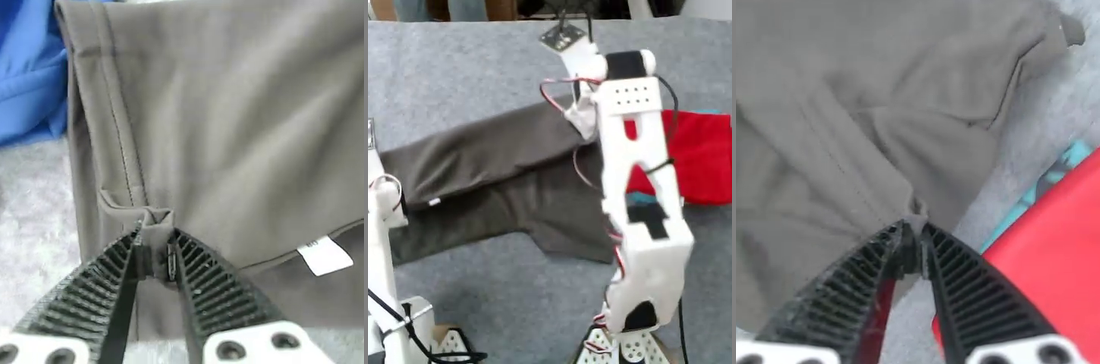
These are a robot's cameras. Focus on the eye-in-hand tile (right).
For this image, determine the depth of the teal shirt located at (1065, 167). (in cm) Format: JSON
Answer: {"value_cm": 20.7}
Need depth of the surface at (1035, 37) from the camera. (in cm) Format: JSON
Answer: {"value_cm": 19.1}
Which one's nearer, the surface at (899, 95) or the surface at (847, 290)? Format: JSON
Answer: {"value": "surface at (847, 290)"}
